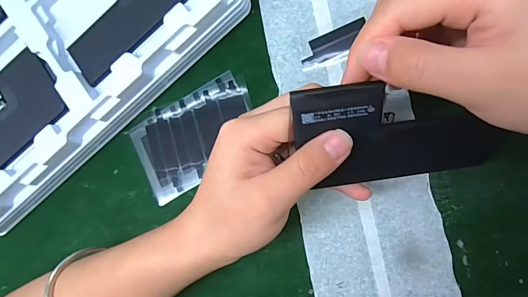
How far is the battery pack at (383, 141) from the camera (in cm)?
18.6
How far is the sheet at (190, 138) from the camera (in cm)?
26.8
